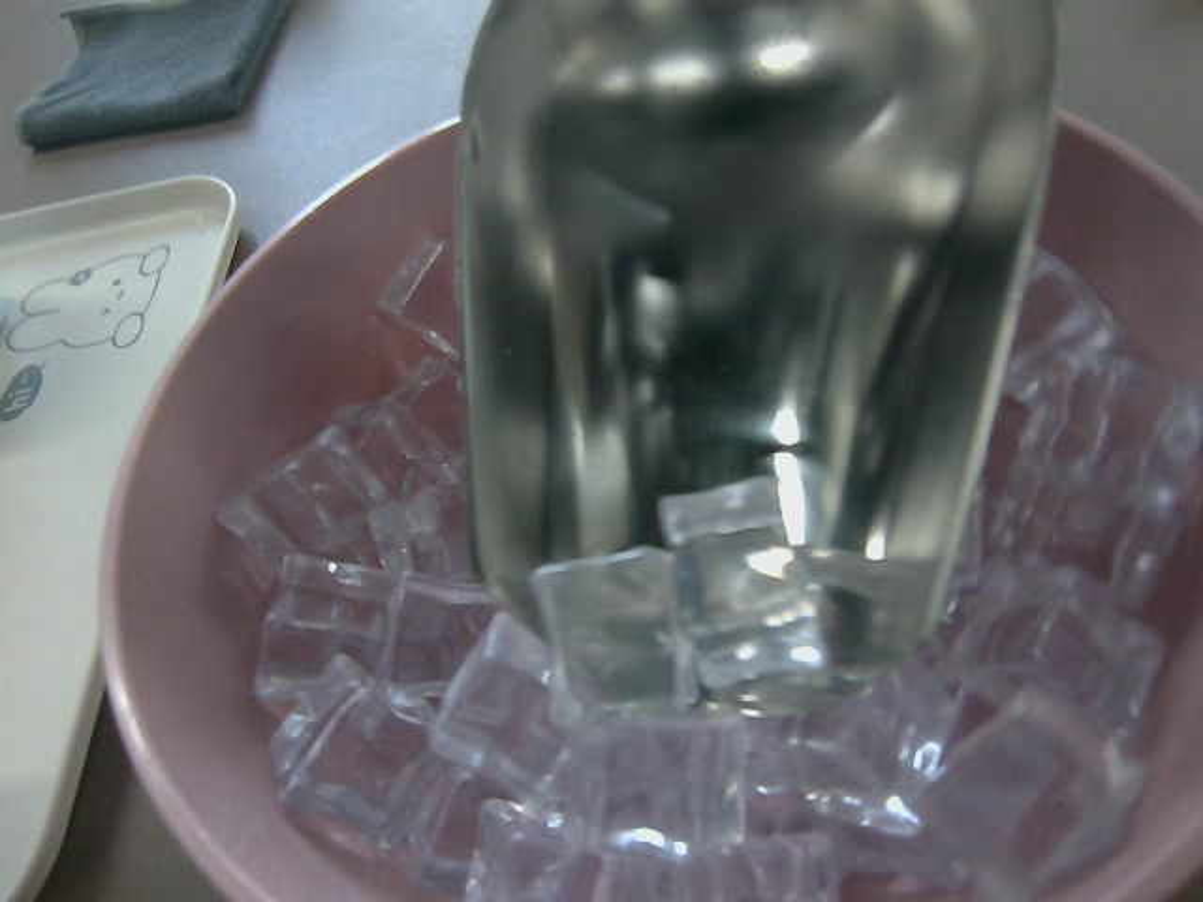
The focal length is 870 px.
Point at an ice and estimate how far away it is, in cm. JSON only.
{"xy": [621, 649], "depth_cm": 14.2}
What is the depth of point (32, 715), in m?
0.248
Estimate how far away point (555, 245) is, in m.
0.152
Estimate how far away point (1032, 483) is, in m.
0.168
